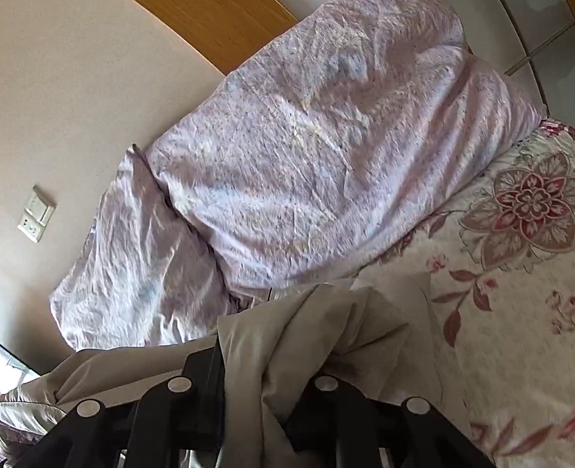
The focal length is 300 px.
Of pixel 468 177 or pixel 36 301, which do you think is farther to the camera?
pixel 36 301

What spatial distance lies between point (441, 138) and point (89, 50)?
619 mm

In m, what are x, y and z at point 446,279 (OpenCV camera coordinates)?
(0.174, 0.046, 0.291)

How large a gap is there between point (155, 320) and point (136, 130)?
0.370 m

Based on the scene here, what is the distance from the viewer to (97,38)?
0.397 metres

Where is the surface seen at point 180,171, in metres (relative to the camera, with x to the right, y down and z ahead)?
(-0.168, -0.102, 0.449)

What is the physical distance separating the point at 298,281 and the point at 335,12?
0.395 metres

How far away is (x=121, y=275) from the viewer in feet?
1.708

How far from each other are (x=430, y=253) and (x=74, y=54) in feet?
2.312

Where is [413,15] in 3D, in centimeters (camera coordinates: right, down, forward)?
(18.5, -30.4, 31.0)

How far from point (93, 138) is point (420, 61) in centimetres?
61.0

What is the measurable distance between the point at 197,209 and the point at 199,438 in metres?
0.423

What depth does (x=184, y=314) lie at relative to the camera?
0.485 m

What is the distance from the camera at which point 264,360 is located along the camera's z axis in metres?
0.091

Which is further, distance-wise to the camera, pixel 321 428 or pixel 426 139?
pixel 426 139

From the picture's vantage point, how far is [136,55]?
1.403 ft

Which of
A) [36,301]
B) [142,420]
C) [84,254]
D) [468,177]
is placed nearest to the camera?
[142,420]

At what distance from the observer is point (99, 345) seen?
610 millimetres

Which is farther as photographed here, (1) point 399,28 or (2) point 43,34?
(2) point 43,34

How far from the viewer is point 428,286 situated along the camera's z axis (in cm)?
30.0

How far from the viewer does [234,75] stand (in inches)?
15.43

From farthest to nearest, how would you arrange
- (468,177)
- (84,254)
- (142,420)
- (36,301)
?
(36,301) > (84,254) > (468,177) > (142,420)

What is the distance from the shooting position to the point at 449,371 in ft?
0.729
